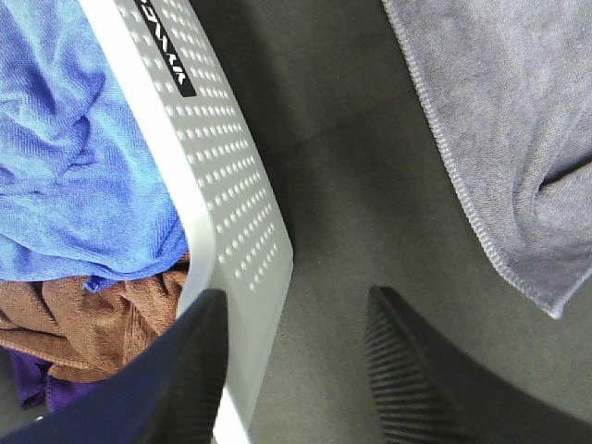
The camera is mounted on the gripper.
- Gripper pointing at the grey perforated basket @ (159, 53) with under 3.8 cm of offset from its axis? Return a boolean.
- False
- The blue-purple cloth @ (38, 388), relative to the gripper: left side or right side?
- The answer is left.
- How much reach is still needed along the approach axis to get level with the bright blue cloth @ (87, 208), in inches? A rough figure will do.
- 6 in in the pointing direction.
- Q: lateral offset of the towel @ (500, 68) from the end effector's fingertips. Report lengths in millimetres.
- 128 mm right to line up with the towel @ (500, 68).
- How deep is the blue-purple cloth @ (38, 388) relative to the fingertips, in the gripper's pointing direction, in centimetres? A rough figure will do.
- 16 cm in the pointing direction.
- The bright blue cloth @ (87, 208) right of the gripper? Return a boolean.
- False
